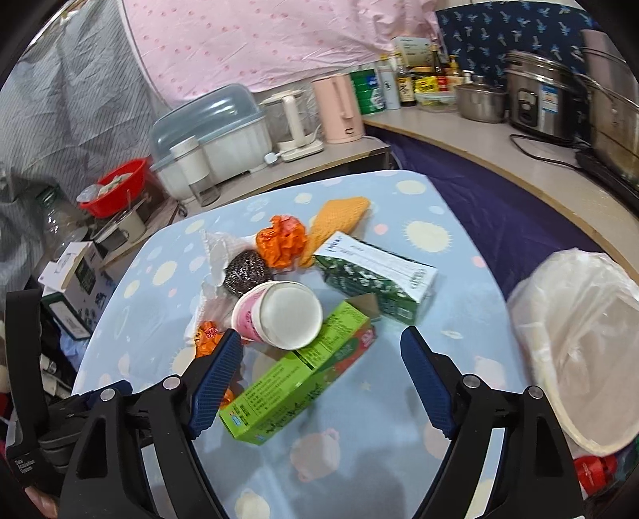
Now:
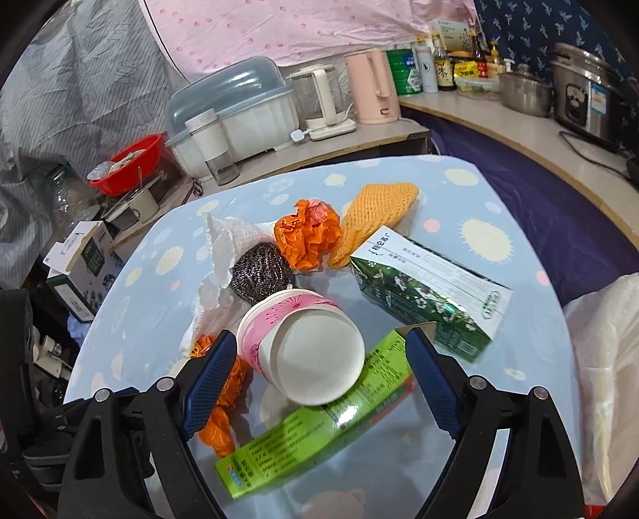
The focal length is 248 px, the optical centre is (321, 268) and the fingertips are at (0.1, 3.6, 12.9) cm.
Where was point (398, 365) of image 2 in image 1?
[349, 324]
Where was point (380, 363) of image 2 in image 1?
[335, 322]
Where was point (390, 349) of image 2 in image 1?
[342, 312]
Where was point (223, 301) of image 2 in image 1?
[219, 295]
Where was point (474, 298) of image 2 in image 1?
[403, 275]
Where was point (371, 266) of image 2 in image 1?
[328, 260]
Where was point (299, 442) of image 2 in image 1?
[282, 382]
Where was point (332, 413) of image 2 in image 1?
[303, 359]
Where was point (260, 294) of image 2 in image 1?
[247, 288]
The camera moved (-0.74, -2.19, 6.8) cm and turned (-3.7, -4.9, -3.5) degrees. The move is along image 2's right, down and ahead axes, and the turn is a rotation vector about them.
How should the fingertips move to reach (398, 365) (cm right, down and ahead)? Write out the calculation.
In image 1: (349, 324)
Lens distortion: too large to triangulate
Depth by eye: about 13.0 cm
Right of the camera: about 4.5 cm
Down from the camera: about 5.6 cm
From the fingertips = (right, down, depth) - fingertips = (4.5, 5.6, 13.0) - (0.1, 3.6, 12.9) = (4.4, 2.0, 0.1) cm
If I closed now, would that point be between the fingertips? no
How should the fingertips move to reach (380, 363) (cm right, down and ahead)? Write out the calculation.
In image 1: (335, 322)
Lens distortion: too large to triangulate
Depth by eye: about 13.3 cm
Right of the camera: about 3.4 cm
Down from the camera: about 5.5 cm
From the fingertips = (right, down, depth) - fingertips = (3.4, 5.5, 13.3) - (0.1, 3.6, 12.9) = (3.3, 1.9, 0.4) cm
If I closed now, would that point be between the fingertips? no
